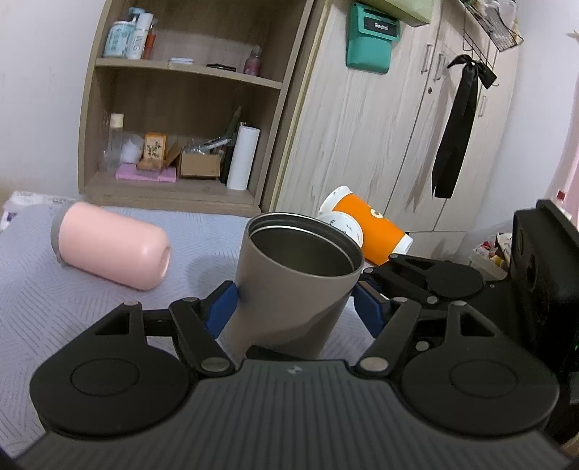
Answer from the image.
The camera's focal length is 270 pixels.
1. Is the taupe metal cup near (290, 282)'s width under 0.05 meters? True or false?
False.
2. What's farther from the viewpoint: the pink cup near (112, 246) or the taupe metal cup near (290, 282)?
The pink cup.
3. If I'm looking through this camera, how far away is the orange paper cup near (373, 231)?
Roughly 0.367 meters.
